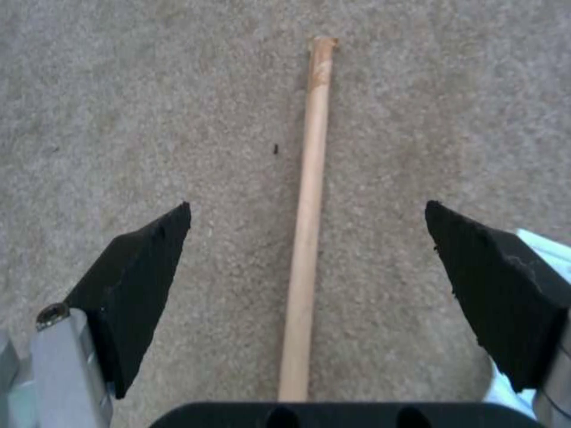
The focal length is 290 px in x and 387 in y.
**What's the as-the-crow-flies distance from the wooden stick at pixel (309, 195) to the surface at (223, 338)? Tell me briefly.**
The distance is about 7.9 centimetres.

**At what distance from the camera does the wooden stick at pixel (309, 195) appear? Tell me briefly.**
17.2 centimetres from the camera.

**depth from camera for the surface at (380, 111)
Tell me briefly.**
Maybe 19.6 centimetres.

